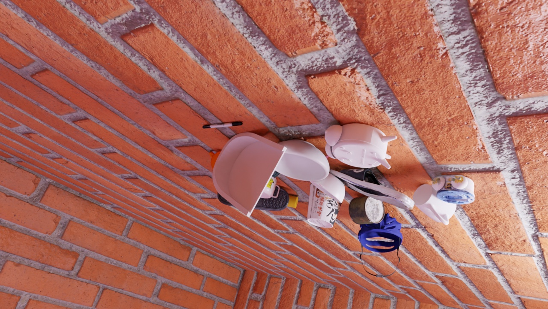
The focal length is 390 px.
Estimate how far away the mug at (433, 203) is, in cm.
107.0
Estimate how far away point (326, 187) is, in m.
1.133
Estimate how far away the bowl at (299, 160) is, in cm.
107.6
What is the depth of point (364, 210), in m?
1.230
